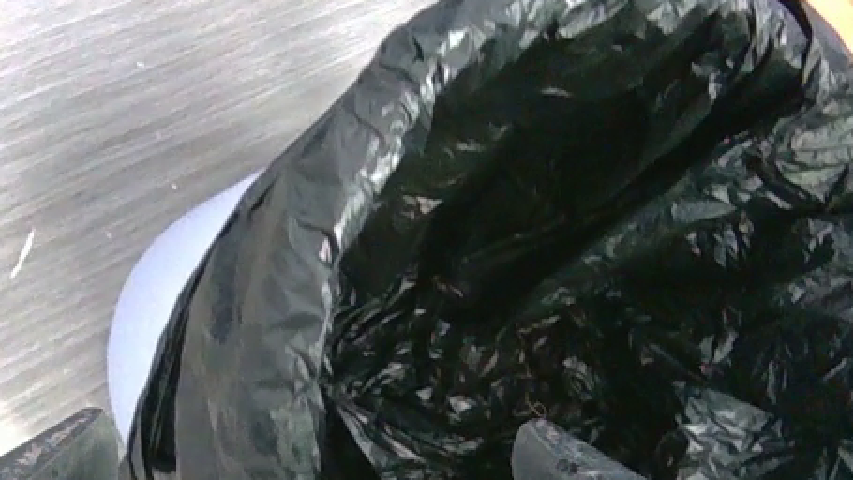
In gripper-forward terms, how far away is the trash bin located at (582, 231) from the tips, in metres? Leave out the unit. 0.175
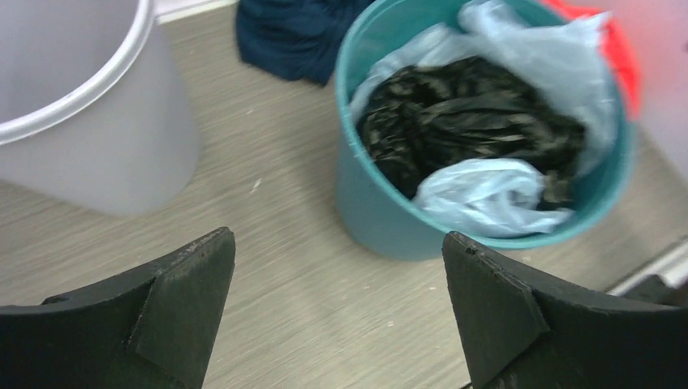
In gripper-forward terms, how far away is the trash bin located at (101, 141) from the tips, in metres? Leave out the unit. 0.139
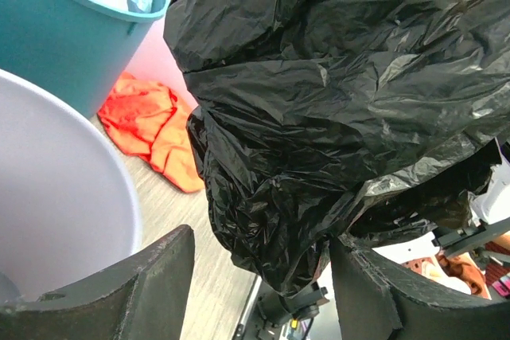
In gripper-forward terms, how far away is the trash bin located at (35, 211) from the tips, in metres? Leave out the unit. 0.131
